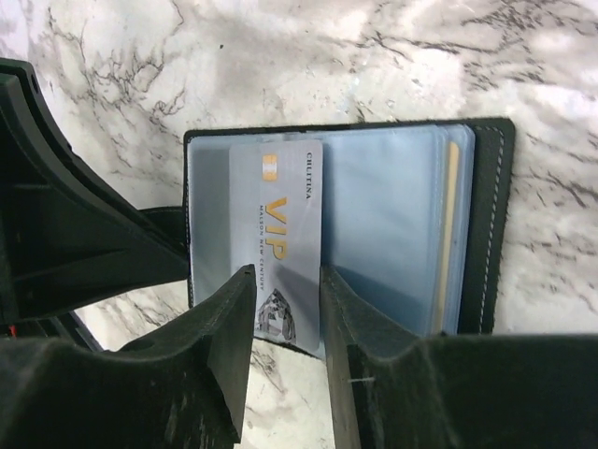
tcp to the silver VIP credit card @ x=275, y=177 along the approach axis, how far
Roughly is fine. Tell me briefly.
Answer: Roughly 4 cm.
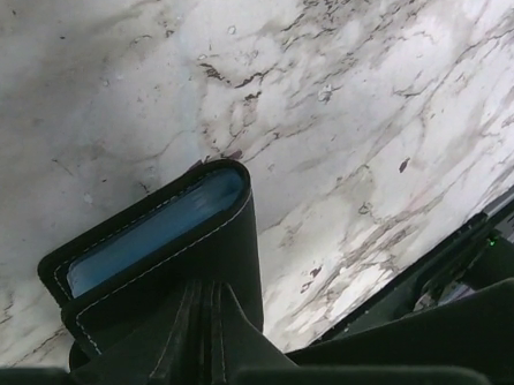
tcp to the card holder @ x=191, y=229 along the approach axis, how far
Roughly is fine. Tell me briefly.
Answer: Roughly 1 cm.
